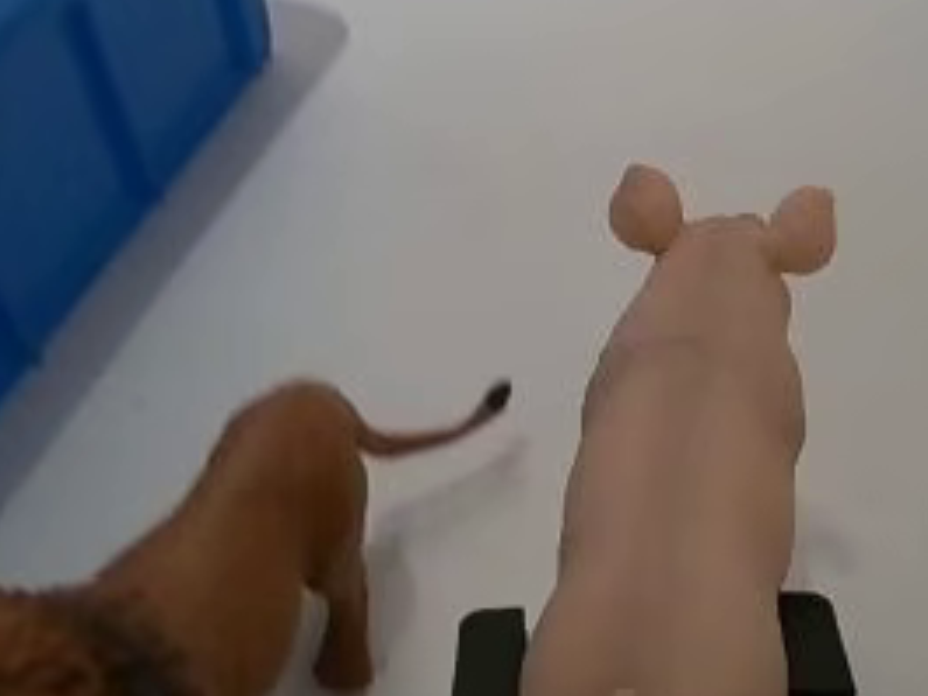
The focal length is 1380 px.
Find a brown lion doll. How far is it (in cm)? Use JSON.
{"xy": [162, 645], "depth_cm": 16.3}
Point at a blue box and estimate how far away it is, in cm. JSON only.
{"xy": [22, 127], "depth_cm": 24.5}
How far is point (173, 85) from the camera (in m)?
0.294
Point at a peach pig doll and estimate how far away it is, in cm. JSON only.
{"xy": [677, 494], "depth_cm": 16.2}
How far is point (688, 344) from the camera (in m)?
0.175
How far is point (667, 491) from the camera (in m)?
0.162
